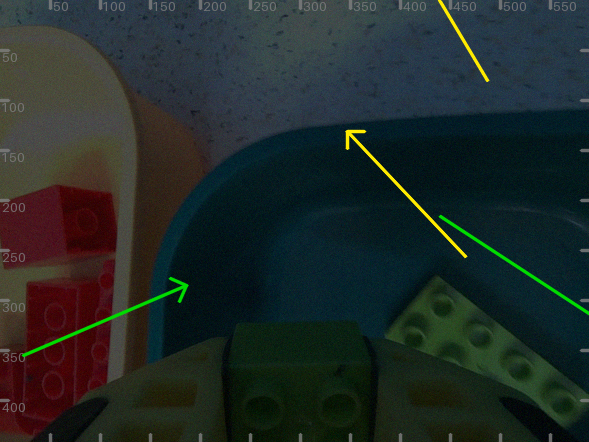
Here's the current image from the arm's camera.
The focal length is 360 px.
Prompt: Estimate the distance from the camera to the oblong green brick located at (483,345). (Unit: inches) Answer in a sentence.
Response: It's 5.0 inches away.

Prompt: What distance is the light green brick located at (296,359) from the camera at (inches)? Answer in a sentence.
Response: The camera is 3.0 inches from the light green brick located at (296,359).

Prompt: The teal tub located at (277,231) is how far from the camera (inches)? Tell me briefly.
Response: Somewhere near 6.1 inches.

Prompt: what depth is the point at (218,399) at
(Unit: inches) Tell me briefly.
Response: 2.8 inches, roughly.

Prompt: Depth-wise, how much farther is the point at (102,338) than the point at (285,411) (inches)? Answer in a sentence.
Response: It's 3.3 inches farther away.

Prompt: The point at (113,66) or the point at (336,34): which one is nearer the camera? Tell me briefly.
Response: The point at (113,66), it seems.

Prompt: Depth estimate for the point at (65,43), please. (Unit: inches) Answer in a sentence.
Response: The point at (65,43) sits about 4.6 inches away.

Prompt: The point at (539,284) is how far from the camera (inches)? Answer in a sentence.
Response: Its depth is about 5.2 inches.

